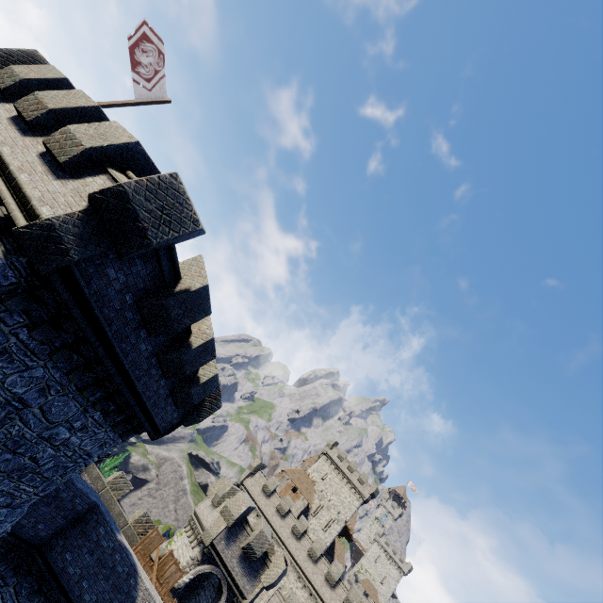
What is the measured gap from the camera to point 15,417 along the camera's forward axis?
7969mm

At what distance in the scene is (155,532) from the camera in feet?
64.1

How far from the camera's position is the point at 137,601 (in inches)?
605

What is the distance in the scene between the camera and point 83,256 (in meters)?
5.93

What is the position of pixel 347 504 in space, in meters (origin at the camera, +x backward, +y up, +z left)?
(-51.75, -34.85, -7.84)

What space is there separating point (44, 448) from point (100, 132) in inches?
374

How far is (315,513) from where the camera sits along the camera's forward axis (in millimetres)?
50125

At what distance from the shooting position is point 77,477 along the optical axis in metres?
14.8

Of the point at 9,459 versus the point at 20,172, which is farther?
the point at 9,459

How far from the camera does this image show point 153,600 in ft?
51.4

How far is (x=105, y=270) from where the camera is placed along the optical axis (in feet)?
21.6

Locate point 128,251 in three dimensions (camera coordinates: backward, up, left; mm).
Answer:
(-6254, 1046, 3586)

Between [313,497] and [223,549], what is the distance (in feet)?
115

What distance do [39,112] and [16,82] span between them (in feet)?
8.11

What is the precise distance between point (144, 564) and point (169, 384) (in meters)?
15.6

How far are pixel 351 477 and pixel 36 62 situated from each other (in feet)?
204

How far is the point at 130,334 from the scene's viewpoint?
823cm

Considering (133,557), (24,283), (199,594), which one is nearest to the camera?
(24,283)

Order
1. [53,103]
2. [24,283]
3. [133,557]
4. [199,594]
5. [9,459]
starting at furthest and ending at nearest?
[199,594] > [133,557] > [9,459] > [53,103] > [24,283]

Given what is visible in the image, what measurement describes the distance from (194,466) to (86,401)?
276 feet

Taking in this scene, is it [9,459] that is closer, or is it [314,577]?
[9,459]

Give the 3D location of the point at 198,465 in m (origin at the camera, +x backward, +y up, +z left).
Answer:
(-79.94, -43.59, 27.35)

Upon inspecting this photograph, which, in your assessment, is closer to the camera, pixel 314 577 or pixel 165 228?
pixel 165 228
